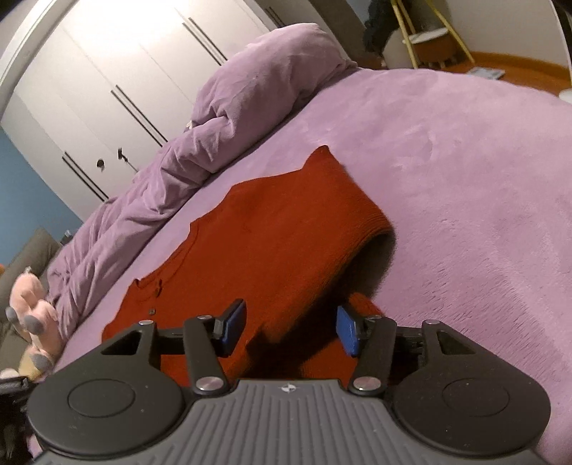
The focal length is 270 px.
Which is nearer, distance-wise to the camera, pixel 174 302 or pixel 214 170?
pixel 174 302

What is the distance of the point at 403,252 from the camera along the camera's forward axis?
15.0 centimetres

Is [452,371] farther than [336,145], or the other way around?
[336,145]

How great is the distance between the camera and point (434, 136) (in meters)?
0.198

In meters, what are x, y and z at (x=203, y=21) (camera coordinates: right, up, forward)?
(-0.650, 1.685, 1.426)

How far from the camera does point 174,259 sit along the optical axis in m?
0.397

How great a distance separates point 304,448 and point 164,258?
48.4 centimetres

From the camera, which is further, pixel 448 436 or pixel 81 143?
pixel 81 143

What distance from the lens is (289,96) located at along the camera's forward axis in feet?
1.663

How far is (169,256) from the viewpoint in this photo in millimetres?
414

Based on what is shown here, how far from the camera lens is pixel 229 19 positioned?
145.7 cm

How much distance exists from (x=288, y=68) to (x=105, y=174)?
7.255 ft

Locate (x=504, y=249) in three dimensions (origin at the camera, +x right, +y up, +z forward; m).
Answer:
(0.109, -0.004, 0.102)

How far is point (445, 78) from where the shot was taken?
258 millimetres

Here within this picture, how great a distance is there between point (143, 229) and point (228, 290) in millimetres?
527

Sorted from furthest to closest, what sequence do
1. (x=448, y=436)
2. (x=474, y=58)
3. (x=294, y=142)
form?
1. (x=474, y=58)
2. (x=294, y=142)
3. (x=448, y=436)

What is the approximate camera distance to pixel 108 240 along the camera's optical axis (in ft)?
2.108

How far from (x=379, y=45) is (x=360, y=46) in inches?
38.78

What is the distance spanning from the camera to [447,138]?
0.186 m

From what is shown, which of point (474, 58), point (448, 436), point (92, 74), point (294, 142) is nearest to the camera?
point (448, 436)

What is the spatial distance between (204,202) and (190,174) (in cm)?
13.5

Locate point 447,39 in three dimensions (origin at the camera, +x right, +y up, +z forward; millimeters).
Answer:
(1095, 1408, 1184)

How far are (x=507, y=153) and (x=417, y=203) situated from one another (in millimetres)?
82
